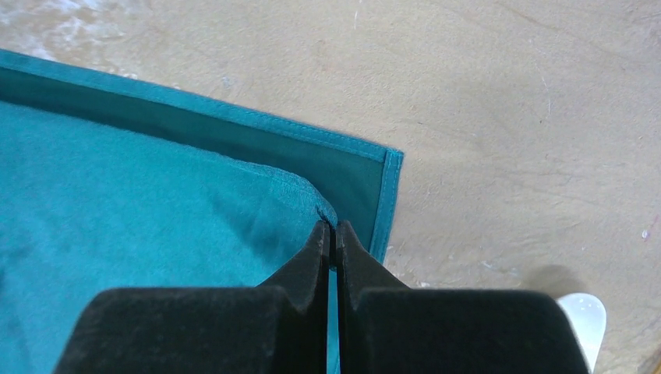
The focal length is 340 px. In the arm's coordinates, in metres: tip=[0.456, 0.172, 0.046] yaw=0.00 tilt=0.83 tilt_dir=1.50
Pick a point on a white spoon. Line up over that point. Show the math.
White spoon: pixel (584, 309)
Going straight down, the gripper lands at: (329, 217)
Gap right in the image ~ 0.140 m
Gap up in the image ~ -0.052 m
Image right, in the arm's axes = (cos(yaw), sin(yaw)) = (cos(0.00), sin(0.00)) = (1.000, 0.000)
Image up, in the arm's axes = (-sin(yaw), cos(yaw)) = (0.000, 1.000)
Move = gap right * image right + gap up * image up = 0.140 * (1.000, 0.000) + (-0.052) * (0.000, 1.000) = (0.140, -0.052) m
Target = tip + move = (0.456, 0.172) + (0.140, -0.052) = (0.596, 0.120) m
Length of the move = sqrt(0.140**2 + (-0.052)**2) = 0.149 m
Already lined up (within 0.02 m)? 0.149 >= 0.02, so no
